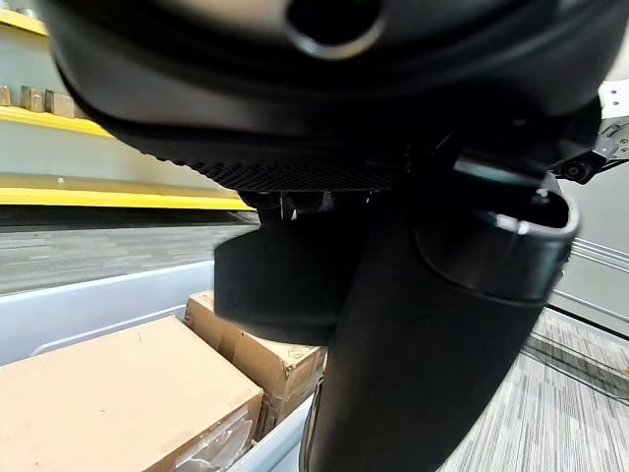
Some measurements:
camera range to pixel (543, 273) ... 6 centimetres
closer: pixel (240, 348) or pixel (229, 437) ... Pixel (229, 437)
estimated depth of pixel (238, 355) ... 55 centimetres
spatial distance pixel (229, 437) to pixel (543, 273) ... 50 centimetres
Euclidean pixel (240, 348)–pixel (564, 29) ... 58 centimetres
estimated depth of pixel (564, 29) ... 4 centimetres
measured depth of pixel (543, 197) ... 6 centimetres
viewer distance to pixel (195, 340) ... 54 centimetres
